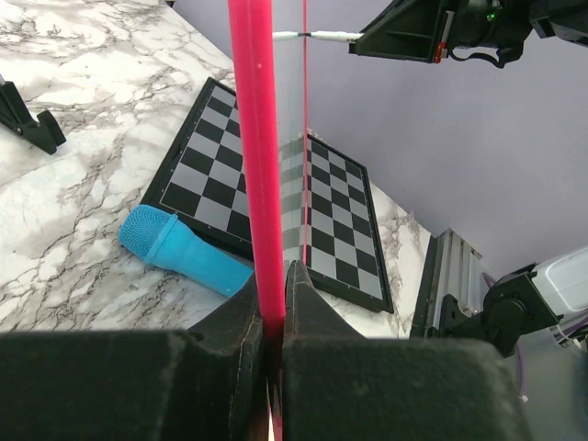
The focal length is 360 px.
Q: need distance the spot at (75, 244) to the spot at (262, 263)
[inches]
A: 11.1
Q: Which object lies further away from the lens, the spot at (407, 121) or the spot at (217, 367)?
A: spot at (407, 121)
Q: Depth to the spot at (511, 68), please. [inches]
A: 22.6
